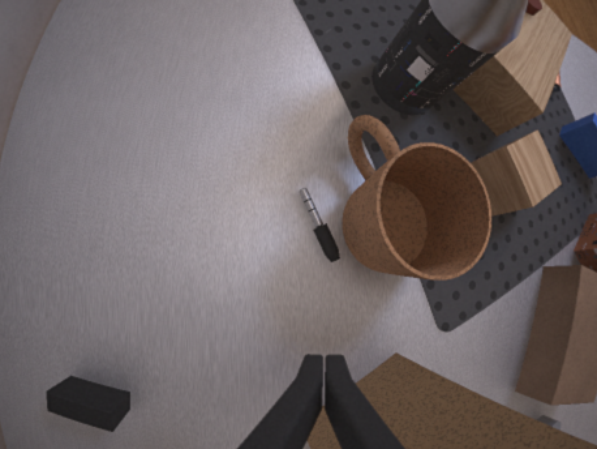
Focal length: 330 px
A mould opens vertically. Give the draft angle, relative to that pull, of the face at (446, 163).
2°

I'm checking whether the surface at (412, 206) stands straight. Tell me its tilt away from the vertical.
89°

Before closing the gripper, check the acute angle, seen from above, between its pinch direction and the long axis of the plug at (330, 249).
63°

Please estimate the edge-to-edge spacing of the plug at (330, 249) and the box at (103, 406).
7.1 in

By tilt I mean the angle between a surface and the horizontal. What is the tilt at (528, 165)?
0°

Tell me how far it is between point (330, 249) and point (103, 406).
7.6 in

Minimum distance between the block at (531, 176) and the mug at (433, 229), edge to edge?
2.5 in

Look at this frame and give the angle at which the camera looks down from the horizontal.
78°

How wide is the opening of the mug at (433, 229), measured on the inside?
3.0 in

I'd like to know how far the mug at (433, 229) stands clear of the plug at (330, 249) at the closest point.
0.3 in

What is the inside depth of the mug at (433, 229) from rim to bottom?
2.9 in

